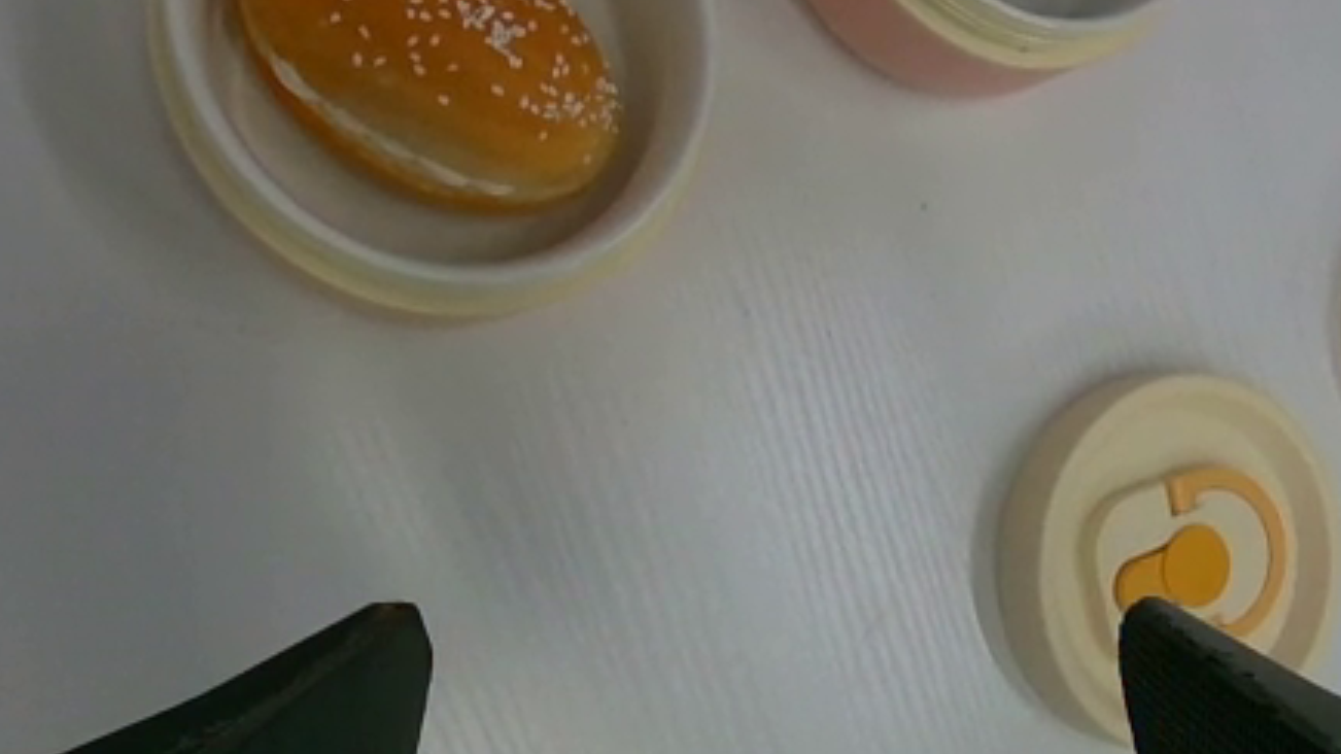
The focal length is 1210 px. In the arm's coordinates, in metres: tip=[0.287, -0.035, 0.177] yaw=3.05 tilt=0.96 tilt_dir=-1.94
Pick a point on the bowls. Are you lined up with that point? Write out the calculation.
Bowls: at (653, 75)
Spot straight below the gripper: (536, 578)
Gap right in the picture ≈ 0.020 m
Gap up in the picture ≈ 0.115 m
Picture right, in the arm's axes = (cos(yaw), sin(yaw)) = (cos(3.05), sin(3.05)) = (-0.996, 0.091)
Picture up, in the arm's axes = (-sin(yaw), cos(yaw)) = (-0.091, -0.996)
Move = gap right * picture right + gap up * picture up = 0.020 * (-0.996, 0.091) + 0.115 * (-0.091, -0.996) = (-0.030, -0.113) m
New position = tip + move = (0.287, -0.035) + (-0.030, -0.113) = (0.257, -0.148) m
Length of the move = sqrt((-0.030)^2 + (-0.113)^2) = 0.117 m
Lined up (within 0.02 m)? 0.117 >= 0.02, so no
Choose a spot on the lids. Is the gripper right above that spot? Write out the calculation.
Lids: at (1178, 554)
Spot straight below the gripper: (536, 578)
Gap right in the picture ≈ 0.187 m
Gap up in the picture ≈ 0.003 m
Picture right, in the arm's axes = (cos(yaw), sin(yaw)) = (cos(3.05), sin(3.05)) = (-0.996, 0.091)
Picture up, in the arm's axes = (-sin(yaw), cos(yaw)) = (-0.091, -0.996)
Move = gap right * picture right + gap up * picture up = 0.187 * (-0.996, 0.091) + 0.003 * (-0.091, -0.996) = (-0.187, 0.014) m
New position = tip + move = (0.287, -0.035) + (-0.187, 0.014) = (0.100, -0.021) m
Length of the move = sqrt((-0.187)^2 + 0.014^2) = 0.188 m
Lined up (within 0.02 m)? 0.188 >= 0.02, so no
